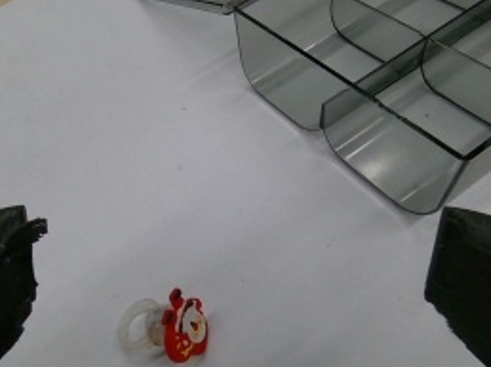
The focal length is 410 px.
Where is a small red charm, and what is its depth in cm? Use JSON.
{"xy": [183, 322], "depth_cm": 14.6}
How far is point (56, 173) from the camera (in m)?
0.216
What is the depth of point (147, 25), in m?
0.269
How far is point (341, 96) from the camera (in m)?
0.159
